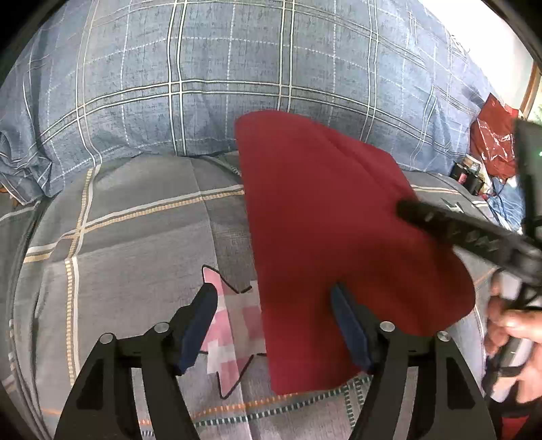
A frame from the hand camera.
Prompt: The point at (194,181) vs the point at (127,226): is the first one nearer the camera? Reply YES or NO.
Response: NO

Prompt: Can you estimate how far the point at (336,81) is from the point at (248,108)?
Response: 16.3 cm

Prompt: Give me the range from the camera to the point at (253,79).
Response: 26.6 cm

